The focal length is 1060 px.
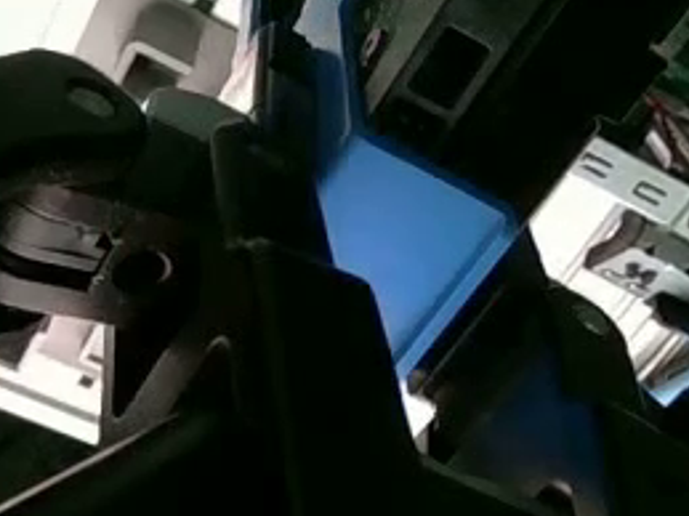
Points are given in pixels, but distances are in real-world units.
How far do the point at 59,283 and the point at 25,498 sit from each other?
0.04m

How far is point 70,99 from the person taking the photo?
0.10 m

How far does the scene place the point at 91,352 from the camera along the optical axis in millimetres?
579

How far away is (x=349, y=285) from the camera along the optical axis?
99 millimetres

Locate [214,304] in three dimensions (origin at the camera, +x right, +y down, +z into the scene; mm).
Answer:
(-12, 4, 98)

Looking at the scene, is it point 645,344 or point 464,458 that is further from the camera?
point 645,344

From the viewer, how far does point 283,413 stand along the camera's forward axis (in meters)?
0.08

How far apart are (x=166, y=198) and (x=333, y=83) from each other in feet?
0.13

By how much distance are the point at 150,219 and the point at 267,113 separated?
36mm

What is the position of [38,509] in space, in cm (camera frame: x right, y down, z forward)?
(-2.1, 1.7, 7.2)

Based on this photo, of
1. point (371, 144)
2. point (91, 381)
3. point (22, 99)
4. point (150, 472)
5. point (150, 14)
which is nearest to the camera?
point (150, 472)

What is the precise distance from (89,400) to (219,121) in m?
0.50

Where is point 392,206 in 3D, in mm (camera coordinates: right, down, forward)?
(6, -6, 129)

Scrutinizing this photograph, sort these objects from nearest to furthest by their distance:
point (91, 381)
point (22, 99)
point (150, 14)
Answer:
point (22, 99) → point (150, 14) → point (91, 381)

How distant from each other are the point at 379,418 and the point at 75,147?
0.04m

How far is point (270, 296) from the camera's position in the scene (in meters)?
0.09

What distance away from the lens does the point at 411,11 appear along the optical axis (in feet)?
0.45

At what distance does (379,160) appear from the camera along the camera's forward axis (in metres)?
0.13

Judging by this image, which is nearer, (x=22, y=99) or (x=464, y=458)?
(x=22, y=99)

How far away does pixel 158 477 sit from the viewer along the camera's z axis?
7.8 cm

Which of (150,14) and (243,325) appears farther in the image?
(150,14)

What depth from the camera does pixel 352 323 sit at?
0.09 metres
